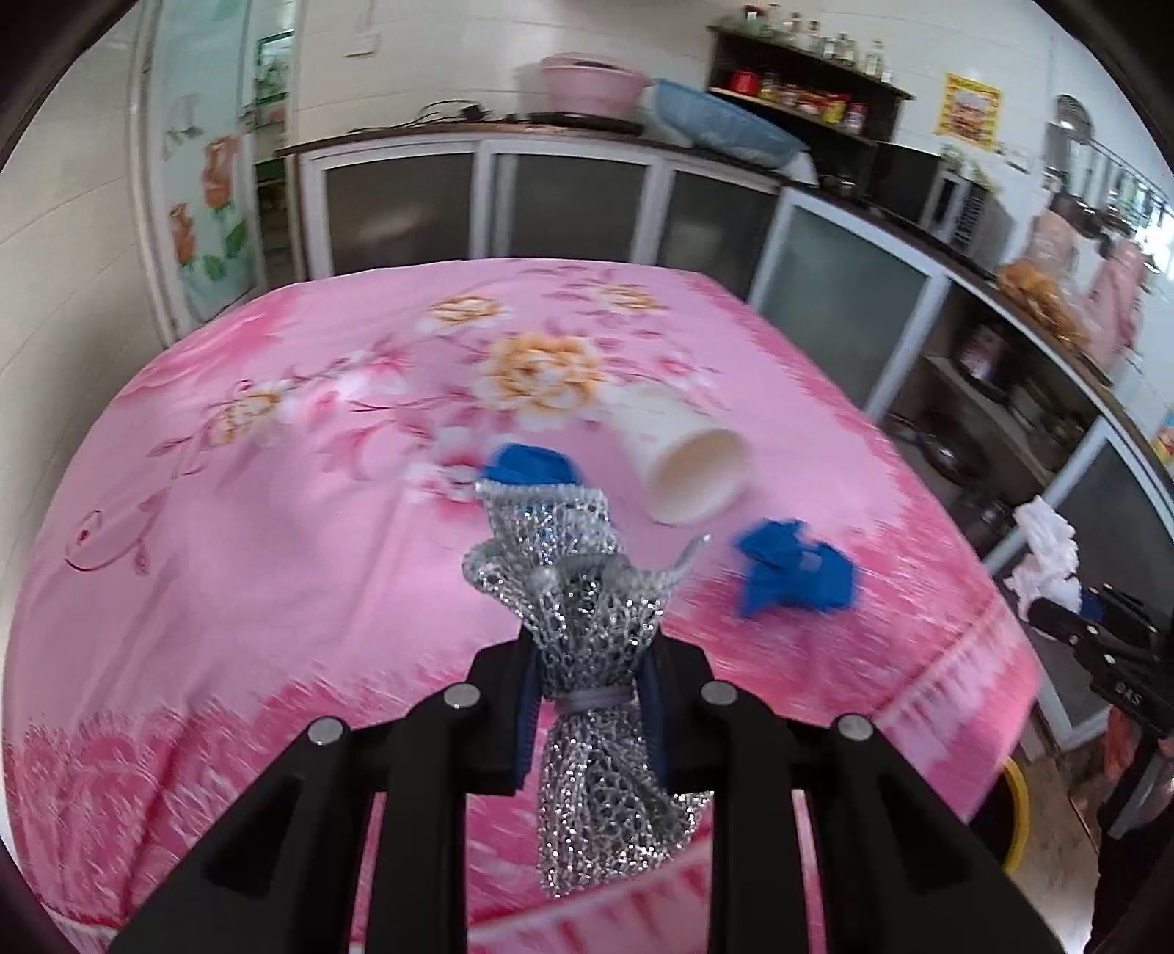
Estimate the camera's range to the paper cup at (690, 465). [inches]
I'd say 10.2 inches.

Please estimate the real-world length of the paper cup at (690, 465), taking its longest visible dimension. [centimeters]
About 9.3 centimeters.

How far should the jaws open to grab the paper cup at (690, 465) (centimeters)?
Maybe 5.6 centimeters.

